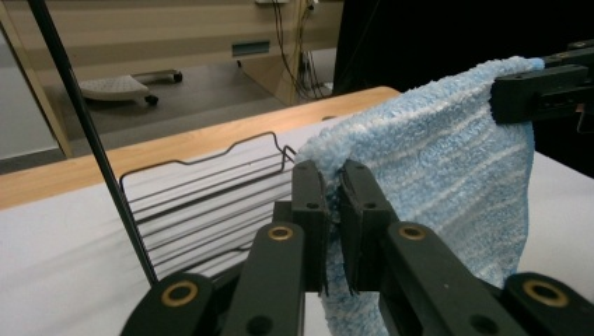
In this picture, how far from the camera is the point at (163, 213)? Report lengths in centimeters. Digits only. 34.0
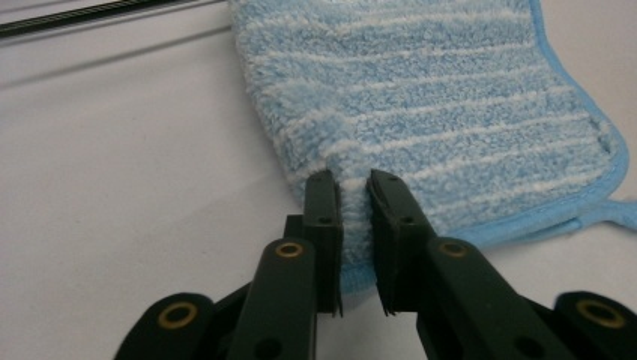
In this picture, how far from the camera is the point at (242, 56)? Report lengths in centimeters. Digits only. 10.9
